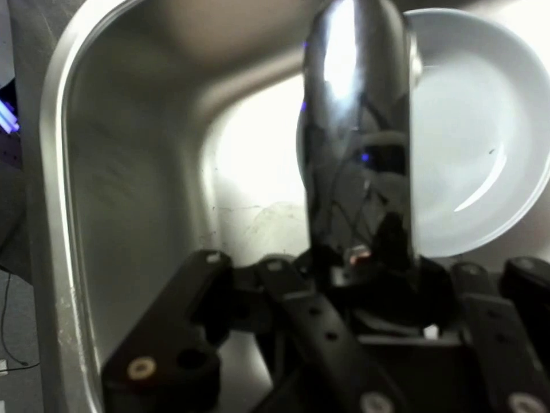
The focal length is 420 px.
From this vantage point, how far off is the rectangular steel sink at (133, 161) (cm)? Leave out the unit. 39.4
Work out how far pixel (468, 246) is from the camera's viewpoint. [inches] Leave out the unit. 12.1
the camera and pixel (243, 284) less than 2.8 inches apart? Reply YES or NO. NO
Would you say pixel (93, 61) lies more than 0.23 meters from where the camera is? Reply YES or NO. YES
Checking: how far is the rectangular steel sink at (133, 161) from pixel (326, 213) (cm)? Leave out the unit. 30.4
